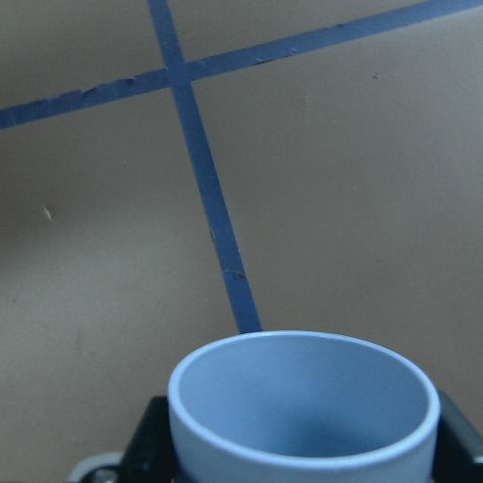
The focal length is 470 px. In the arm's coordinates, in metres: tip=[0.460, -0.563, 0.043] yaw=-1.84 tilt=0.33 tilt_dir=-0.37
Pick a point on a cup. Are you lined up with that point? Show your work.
Cup: at (282, 407)
Where the gripper would land: (295, 411)
Error right in the picture: about -0.005 m
Error up in the picture: about 0.002 m
Picture right, in the arm's axes = (cos(yaw), sin(yaw)) = (cos(-1.84), sin(-1.84)) = (-0.266, -0.964)
Picture up, in the arm's axes = (-sin(yaw), cos(yaw)) = (0.964, -0.266)
Move = error right * picture right + error up * picture up = -0.005 * (-0.266, -0.964) + 0.002 * (0.964, -0.266) = (0.003, 0.004) m
Goal = tip + move = (0.460, -0.563) + (0.003, 0.004) = (0.463, -0.559) m
Length of the move = sqrt(0.003^2 + 0.004^2) = 0.005 m
Lined up (within 0.02 m)? 0.005 < 0.02, so yes
